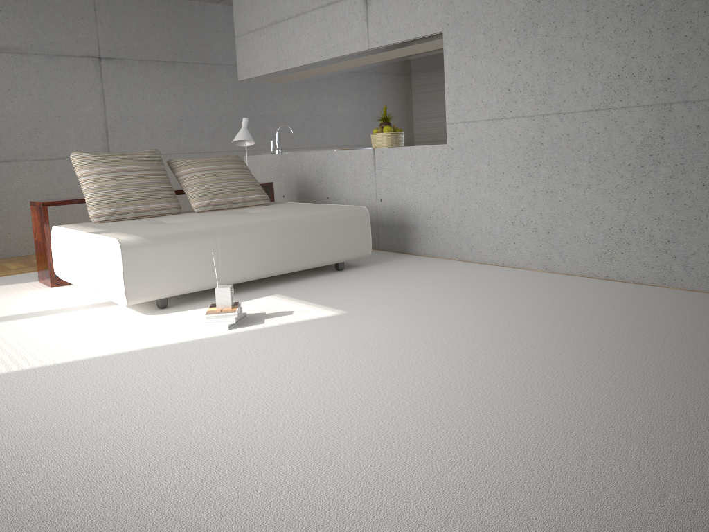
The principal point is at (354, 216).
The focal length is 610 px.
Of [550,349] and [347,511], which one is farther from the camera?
[550,349]

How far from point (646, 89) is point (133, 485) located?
370 cm

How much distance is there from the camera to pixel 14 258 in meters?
6.89

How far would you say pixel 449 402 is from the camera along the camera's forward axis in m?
2.38

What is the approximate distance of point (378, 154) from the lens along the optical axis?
19.6ft

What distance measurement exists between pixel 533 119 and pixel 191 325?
287cm

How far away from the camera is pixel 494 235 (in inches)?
198

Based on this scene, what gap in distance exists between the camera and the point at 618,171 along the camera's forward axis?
4.17 meters

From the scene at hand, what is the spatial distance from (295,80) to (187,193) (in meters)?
3.04

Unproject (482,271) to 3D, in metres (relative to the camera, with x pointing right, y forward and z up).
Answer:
(1.00, 4.80, -0.43)

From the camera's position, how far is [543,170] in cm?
460

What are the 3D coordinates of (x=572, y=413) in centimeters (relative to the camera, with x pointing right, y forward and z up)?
(80, 223, -72)

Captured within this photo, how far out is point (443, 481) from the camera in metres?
1.82

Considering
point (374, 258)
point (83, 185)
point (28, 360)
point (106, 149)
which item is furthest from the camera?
point (106, 149)

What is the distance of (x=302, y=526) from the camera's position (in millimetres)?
1641

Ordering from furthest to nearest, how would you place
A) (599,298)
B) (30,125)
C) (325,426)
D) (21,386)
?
1. (30,125)
2. (599,298)
3. (21,386)
4. (325,426)

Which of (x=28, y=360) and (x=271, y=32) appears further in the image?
(x=271, y=32)

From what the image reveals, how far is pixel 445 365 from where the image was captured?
2793 mm

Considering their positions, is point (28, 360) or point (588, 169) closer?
point (28, 360)

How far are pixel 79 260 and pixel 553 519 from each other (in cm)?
384

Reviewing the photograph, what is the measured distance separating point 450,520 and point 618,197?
3134 millimetres

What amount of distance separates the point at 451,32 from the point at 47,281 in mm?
3991

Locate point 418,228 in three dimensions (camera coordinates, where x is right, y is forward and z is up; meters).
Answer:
(0.59, 5.67, -0.10)
